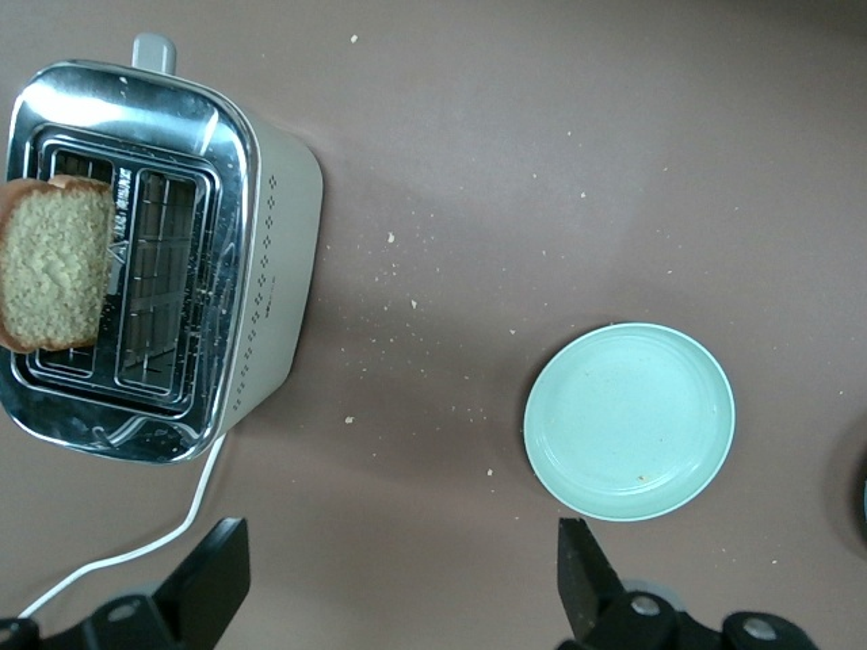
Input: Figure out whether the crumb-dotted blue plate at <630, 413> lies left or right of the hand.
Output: right
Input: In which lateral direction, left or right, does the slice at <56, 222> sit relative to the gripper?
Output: left
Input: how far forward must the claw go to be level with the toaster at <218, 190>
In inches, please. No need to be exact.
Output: 6 in
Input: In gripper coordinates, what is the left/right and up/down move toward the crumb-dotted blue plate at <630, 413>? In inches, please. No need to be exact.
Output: right 8 in, down 2 in
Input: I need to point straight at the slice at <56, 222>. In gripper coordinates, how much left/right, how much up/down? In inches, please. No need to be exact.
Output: left 8 in, up 4 in
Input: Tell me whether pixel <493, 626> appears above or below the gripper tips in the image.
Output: below
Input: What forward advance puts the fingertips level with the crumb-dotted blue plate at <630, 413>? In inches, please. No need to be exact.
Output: 14 in
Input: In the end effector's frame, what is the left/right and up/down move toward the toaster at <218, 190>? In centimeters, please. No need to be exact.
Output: left 12 cm, up 13 cm
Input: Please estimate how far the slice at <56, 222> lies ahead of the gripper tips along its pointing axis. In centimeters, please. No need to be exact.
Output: 15 cm
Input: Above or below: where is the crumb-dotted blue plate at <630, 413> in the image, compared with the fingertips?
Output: above
